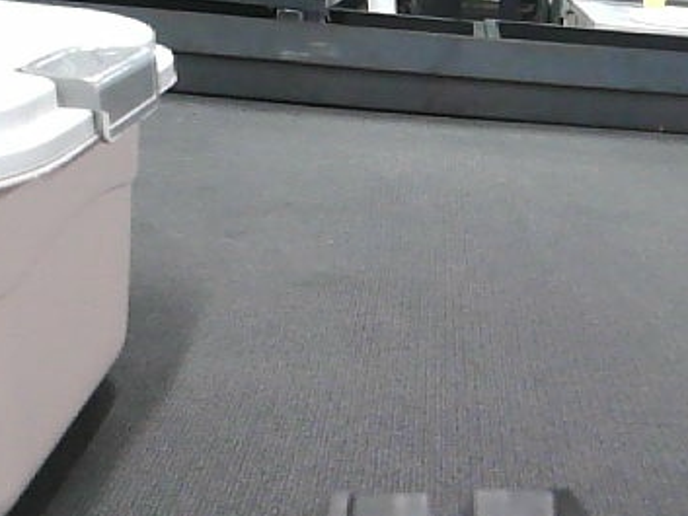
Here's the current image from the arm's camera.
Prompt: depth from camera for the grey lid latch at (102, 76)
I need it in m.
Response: 0.342 metres

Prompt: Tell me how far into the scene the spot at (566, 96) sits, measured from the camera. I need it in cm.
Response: 96.4 centimetres

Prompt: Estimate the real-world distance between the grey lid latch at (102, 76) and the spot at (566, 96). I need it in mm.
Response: 699 millimetres

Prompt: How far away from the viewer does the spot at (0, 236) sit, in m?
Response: 0.292 metres

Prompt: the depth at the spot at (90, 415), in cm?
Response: 42.3 centimetres

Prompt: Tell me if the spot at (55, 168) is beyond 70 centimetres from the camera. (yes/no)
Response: no

